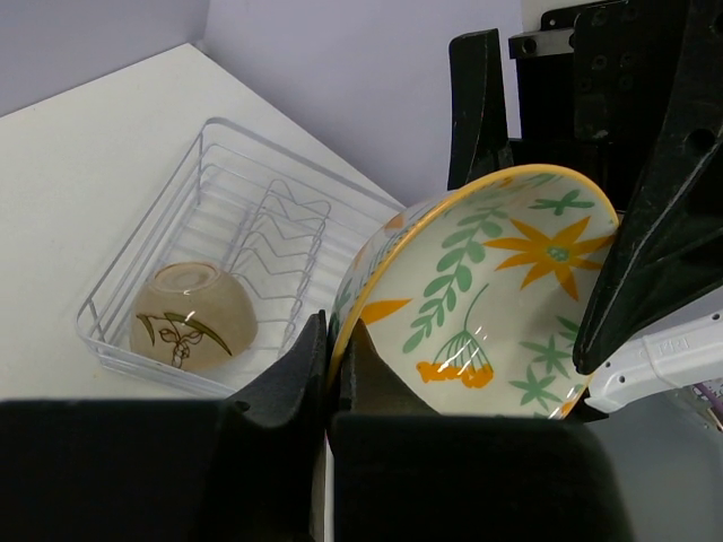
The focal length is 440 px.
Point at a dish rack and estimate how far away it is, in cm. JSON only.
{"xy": [246, 208], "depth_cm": 61.4}
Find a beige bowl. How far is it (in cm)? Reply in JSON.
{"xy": [194, 318], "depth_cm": 37.0}
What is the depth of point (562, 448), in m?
0.032
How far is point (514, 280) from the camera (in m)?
0.173
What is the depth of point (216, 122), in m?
0.666
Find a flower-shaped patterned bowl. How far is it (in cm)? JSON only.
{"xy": [470, 288], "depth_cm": 17.5}
